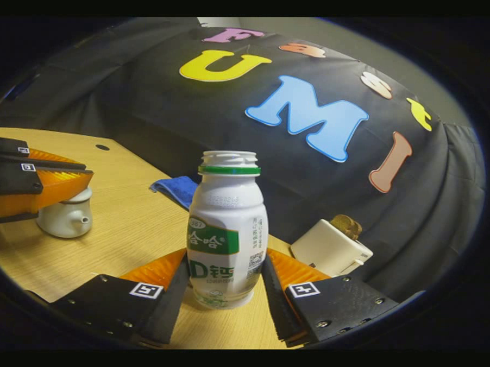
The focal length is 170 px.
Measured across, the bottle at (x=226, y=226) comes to 5.2 cm.
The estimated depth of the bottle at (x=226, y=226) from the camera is 9.6 cm.
